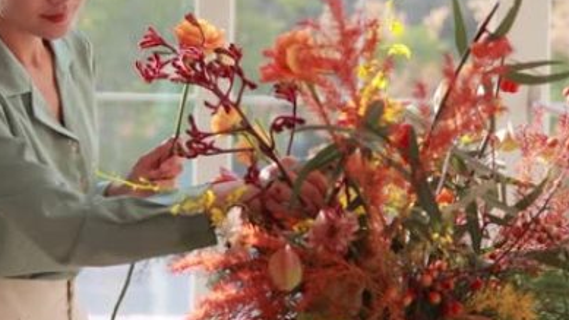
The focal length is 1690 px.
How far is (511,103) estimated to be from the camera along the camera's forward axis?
3829 mm

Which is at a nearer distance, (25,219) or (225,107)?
(225,107)

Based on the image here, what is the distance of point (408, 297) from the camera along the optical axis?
1.49m

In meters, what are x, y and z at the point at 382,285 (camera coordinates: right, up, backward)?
(0.09, -0.11, -1.51)

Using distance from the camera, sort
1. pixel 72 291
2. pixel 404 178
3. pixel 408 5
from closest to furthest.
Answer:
pixel 404 178
pixel 72 291
pixel 408 5

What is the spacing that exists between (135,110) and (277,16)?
40cm

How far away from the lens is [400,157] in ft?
4.96

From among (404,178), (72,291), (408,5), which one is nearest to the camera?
(404,178)

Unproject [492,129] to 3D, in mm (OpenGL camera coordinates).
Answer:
(195, 29, -1599)

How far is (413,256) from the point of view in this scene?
1530 mm

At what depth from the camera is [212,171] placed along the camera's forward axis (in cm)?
393

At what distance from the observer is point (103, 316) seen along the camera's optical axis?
160 inches

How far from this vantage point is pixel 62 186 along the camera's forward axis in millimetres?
2080

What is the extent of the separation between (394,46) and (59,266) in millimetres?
803

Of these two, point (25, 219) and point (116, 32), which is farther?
point (116, 32)

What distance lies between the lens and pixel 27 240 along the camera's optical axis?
2.24 meters

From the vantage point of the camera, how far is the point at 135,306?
158 inches

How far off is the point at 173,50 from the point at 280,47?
0.16 meters

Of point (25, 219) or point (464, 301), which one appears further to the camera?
point (25, 219)

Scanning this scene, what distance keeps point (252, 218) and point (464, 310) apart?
0.21m

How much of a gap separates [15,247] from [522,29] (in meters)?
1.90

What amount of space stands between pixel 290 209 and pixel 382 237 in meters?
0.09

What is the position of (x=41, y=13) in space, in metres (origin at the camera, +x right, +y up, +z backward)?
(-0.32, 0.19, -2.23)
